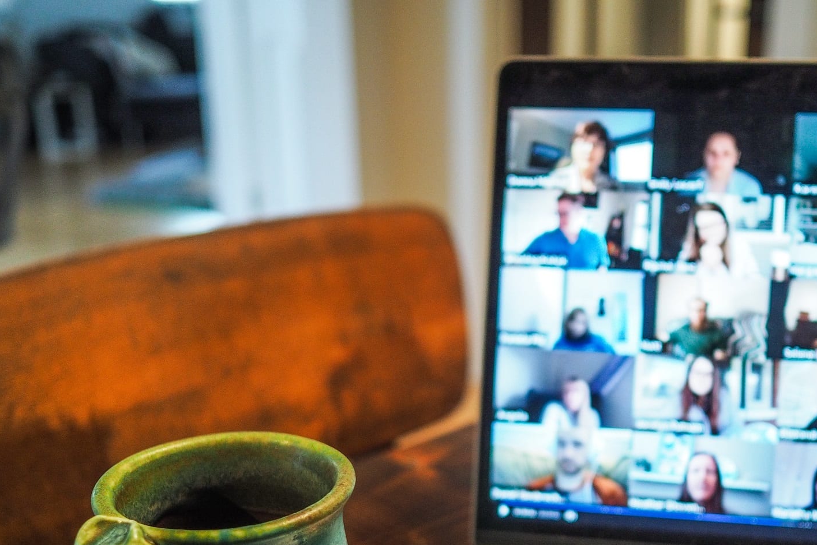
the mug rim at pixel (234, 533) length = 8.5 centimeters
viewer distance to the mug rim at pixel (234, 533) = 40.4 centimeters
